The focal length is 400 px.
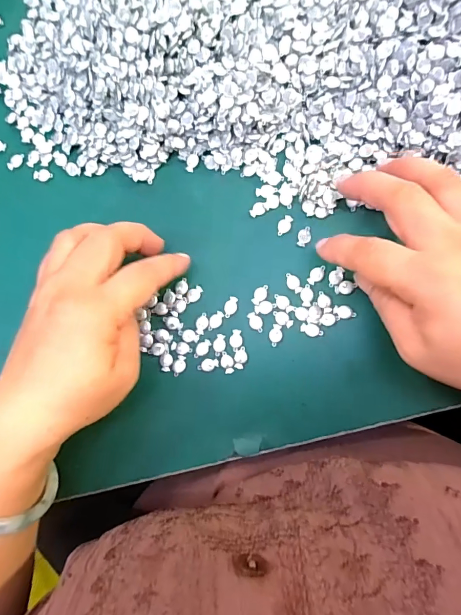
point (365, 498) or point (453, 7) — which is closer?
point (365, 498)

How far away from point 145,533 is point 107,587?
29 millimetres

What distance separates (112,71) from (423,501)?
29.7 centimetres

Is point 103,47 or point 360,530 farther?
point 103,47

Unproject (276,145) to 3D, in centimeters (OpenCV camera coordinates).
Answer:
(3.1, -10.9, 27.1)

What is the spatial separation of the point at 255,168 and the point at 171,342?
0.428 ft

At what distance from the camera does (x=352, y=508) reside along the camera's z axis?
183 mm

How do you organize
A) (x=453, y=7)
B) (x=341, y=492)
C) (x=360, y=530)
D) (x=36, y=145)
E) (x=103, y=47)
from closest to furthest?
1. (x=360, y=530)
2. (x=341, y=492)
3. (x=453, y=7)
4. (x=103, y=47)
5. (x=36, y=145)

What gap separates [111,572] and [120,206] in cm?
21.8

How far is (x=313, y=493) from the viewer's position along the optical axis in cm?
20.7

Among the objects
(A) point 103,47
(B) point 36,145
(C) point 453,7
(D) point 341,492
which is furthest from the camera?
(B) point 36,145

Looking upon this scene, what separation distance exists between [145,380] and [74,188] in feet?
0.48

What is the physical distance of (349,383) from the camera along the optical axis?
0.26 metres

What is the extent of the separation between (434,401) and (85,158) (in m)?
0.28

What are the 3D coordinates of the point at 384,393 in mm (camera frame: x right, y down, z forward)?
(97, 54, 252)

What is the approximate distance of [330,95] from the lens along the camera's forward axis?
26.0 cm

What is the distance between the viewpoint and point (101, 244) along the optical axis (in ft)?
0.73

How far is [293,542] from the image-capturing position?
17.1cm

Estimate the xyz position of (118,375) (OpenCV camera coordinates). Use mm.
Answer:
(-60, 36, 213)

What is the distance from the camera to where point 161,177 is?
0.925 ft

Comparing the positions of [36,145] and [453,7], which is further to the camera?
[36,145]

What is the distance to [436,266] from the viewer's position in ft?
0.60

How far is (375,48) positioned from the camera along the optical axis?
0.25 metres
